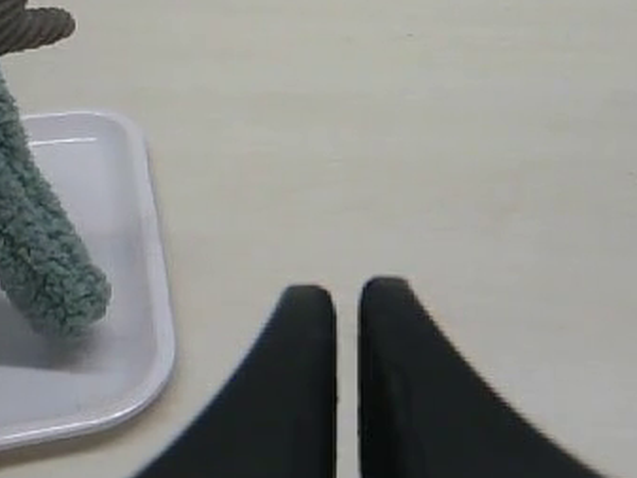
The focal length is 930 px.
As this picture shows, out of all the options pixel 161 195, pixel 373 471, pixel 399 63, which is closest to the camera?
pixel 373 471

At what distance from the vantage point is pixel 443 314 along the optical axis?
0.40m

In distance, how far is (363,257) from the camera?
1.387ft

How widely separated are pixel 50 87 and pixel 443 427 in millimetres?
480

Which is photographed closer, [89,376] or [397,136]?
[89,376]

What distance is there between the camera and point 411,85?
20.98 inches

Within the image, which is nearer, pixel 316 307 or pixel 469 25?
pixel 316 307

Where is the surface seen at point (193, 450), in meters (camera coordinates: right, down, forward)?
(-0.010, 0.017, 0.079)

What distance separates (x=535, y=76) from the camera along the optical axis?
544mm

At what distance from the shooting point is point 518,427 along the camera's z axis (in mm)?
81

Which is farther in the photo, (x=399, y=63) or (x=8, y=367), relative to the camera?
(x=399, y=63)

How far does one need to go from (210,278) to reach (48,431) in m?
0.10

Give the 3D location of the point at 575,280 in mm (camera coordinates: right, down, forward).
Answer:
(113, 18, 416)

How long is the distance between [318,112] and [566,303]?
177 mm

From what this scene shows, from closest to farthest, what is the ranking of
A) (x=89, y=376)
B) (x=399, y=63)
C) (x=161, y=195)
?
(x=89, y=376)
(x=161, y=195)
(x=399, y=63)

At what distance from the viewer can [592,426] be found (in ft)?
1.18

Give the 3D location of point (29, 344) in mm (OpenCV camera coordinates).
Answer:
(-116, 42, 380)

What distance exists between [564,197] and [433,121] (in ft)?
0.28

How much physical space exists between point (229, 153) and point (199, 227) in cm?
5.9

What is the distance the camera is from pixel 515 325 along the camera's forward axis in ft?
1.29

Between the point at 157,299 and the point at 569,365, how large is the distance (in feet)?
0.56

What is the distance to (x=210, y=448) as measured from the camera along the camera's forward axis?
0.08 meters

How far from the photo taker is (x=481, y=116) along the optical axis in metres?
0.51
